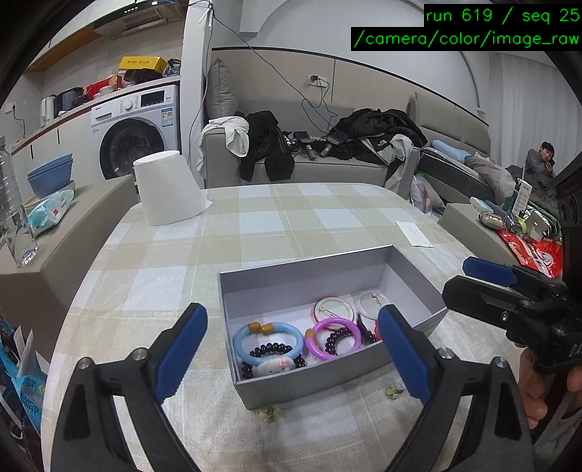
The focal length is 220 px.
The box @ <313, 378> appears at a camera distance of five inches.
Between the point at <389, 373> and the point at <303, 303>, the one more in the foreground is the point at <389, 373>.
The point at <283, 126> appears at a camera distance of fifty-nine inches.
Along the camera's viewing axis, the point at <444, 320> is eight inches out.
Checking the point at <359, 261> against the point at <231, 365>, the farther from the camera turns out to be the point at <359, 261>.
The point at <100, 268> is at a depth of ten inches.
